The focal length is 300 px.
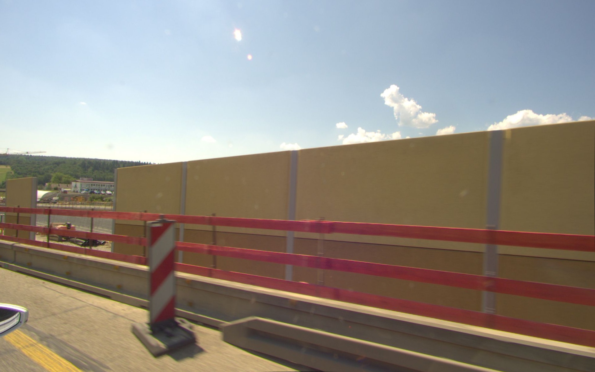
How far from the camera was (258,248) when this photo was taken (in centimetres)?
956

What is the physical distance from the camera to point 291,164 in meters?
9.03

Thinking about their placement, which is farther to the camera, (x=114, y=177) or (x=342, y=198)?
(x=114, y=177)

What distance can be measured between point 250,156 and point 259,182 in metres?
0.94

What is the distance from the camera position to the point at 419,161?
7118mm

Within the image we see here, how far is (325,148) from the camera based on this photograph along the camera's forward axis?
8434 mm

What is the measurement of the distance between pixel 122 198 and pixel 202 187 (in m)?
5.46

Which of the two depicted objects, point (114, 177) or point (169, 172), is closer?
point (169, 172)

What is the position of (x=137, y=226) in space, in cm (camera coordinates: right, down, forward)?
(-701, 147, 1326)

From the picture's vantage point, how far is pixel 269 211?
9417mm

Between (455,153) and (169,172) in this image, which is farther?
(169,172)

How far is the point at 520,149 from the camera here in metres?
6.11

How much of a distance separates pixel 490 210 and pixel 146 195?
487 inches

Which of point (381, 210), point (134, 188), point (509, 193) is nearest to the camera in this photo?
point (509, 193)

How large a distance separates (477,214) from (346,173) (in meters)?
3.14

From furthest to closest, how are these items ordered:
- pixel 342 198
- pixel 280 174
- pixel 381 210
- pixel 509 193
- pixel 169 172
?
pixel 169 172 → pixel 280 174 → pixel 342 198 → pixel 381 210 → pixel 509 193

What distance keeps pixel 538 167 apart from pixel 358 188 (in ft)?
12.2

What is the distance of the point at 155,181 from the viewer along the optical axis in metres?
12.6

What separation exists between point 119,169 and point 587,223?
53.0ft

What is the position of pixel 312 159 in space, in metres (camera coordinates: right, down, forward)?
(0.41, -0.89, 8.64)

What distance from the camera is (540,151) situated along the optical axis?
19.5ft

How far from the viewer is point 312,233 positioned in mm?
4174

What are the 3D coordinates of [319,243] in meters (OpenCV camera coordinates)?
(0.61, 1.38, 8.43)
